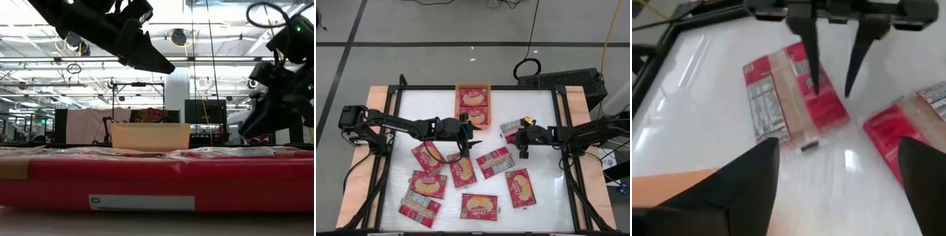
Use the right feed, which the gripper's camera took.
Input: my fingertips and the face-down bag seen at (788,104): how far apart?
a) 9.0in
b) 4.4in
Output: a
